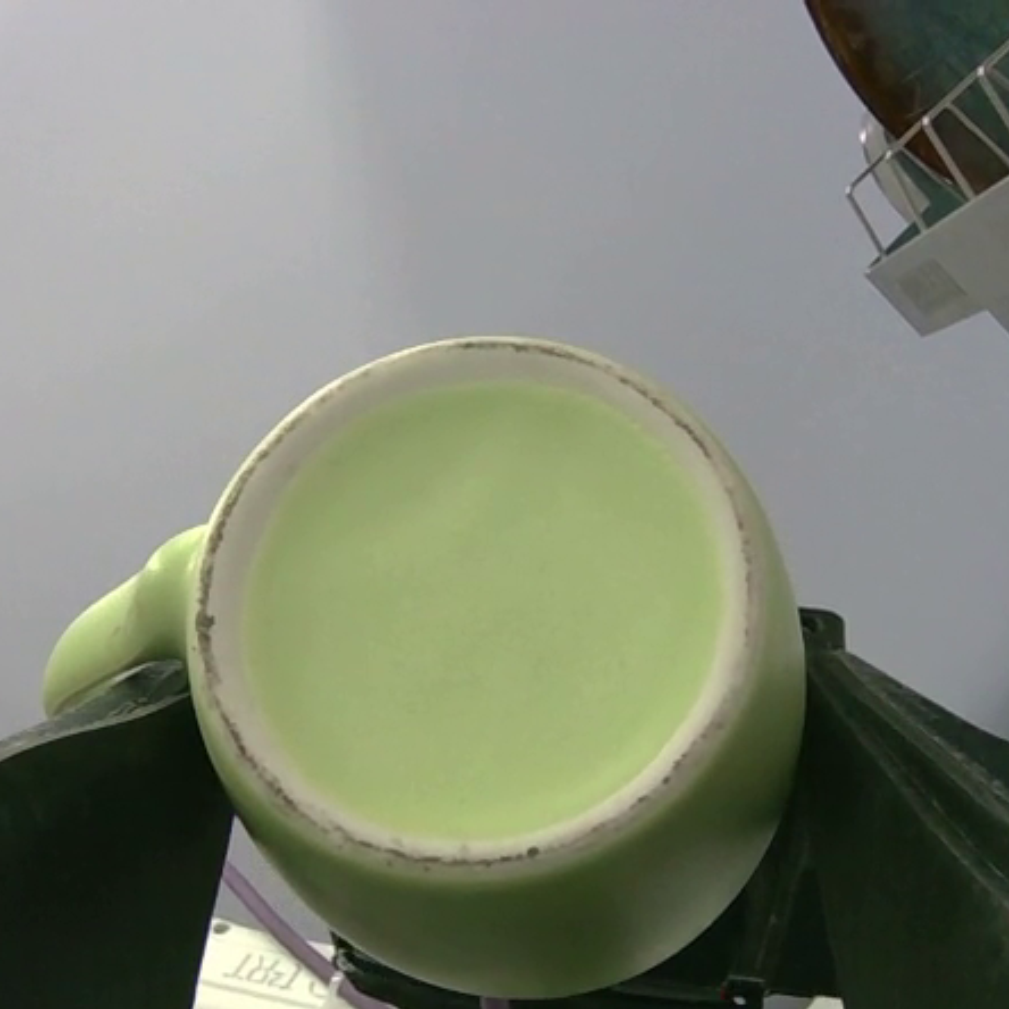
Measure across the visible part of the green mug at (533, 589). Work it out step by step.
Real span ≈ 6.2 cm
Edge pixels: (300, 895), (676, 402)
Apparent span = √((676 - 300)² + (895 - 402)²) = 620 px
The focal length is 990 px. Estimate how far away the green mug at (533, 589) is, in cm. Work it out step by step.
Distance = focal length · real span / apparent span = 990 · 6.2 / 620 = 9.9 cm
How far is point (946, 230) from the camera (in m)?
0.291
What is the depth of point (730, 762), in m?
0.091
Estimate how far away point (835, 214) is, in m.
0.754
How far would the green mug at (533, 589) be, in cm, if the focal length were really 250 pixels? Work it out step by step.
Distance = focal length · real span / apparent span = 250 · 6.2 / 620 = 2.5 cm
